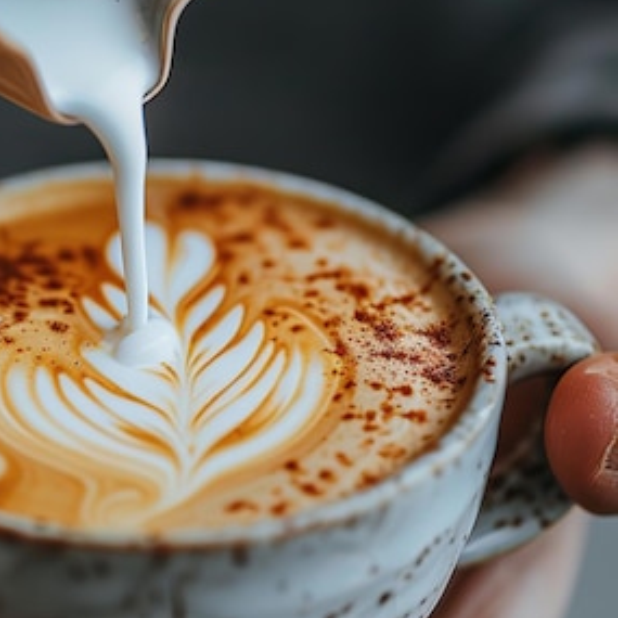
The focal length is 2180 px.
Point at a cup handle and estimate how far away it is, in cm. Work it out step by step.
Location: (525, 460)
Endpoints: (501, 554), (549, 300)
Size in pixels = √((549 - 501)² + (554 - 300)²) = 258 px
Physical size ≈ 4.3 cm
Depth = focal length × physical size / size in pixels = 2180 × 4.3 / 258 = 36.3 cm
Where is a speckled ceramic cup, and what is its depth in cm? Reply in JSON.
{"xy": [198, 593], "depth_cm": 29.1}
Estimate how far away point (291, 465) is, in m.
0.321
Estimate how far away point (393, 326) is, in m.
0.359
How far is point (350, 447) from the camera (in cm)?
32.4
